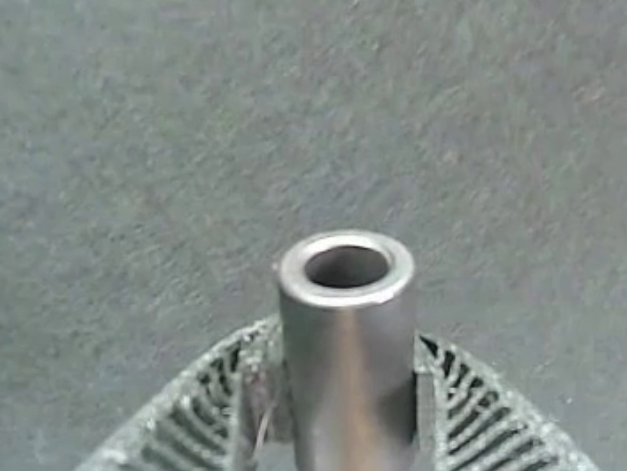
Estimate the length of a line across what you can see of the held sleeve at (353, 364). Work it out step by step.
Physical size ≈ 1.8 cm
Opposite edges: (286, 366), (414, 363)
Size in pixels = √((414 - 286)² + (366 - 363)²) = 128 px
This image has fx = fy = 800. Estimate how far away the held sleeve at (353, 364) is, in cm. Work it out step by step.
Distance from the camera = focal length · physical size / size in pixels = 800 · 1.8 / 128 = 11.2 cm
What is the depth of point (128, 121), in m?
0.193
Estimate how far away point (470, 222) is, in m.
0.234
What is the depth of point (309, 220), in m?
0.211
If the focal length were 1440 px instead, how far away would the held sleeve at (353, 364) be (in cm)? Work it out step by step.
Distance from the camera = focal length · physical size / size in pixels = 1440 · 1.8 / 128 = 20.2 cm
